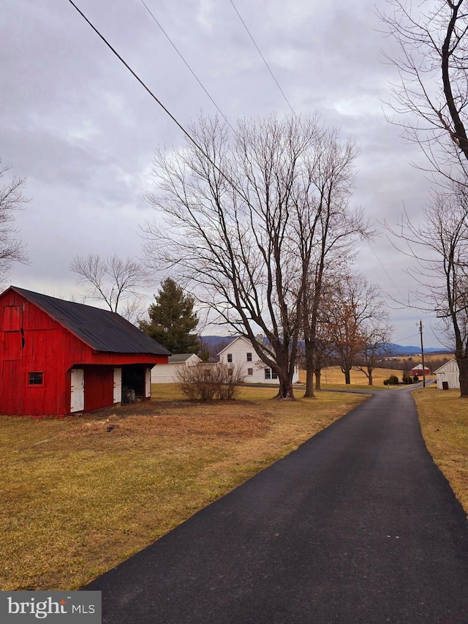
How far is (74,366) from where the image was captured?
18641 millimetres

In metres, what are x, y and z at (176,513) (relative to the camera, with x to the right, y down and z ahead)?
(-0.80, 2.80, 6.04)

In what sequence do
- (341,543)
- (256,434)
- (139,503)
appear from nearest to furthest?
(341,543)
(139,503)
(256,434)

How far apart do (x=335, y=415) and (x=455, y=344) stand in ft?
36.8

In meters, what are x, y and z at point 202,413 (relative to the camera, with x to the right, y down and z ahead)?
(-1.34, 4.39, 18.73)

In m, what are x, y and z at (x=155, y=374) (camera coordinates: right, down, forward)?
(-9.49, 7.51, 52.38)

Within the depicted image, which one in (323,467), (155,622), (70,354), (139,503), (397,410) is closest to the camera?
(155,622)

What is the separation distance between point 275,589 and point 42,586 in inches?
84.0

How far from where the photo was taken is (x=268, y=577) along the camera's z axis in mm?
4062

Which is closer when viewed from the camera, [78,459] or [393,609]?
[393,609]

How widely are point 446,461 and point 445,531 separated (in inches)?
177

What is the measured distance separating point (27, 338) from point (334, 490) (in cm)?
1641

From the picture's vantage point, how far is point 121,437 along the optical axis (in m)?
12.3

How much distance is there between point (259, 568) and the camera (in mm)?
4250

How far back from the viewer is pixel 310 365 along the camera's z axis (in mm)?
31219

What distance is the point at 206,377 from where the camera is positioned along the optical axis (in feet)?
83.1

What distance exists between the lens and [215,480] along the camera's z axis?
25.3 feet

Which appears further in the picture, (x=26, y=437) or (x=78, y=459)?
(x=26, y=437)

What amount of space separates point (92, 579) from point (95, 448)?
7110 millimetres

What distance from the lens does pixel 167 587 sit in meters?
3.90

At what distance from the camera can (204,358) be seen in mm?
56188

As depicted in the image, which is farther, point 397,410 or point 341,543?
point 397,410

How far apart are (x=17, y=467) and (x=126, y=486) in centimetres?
308
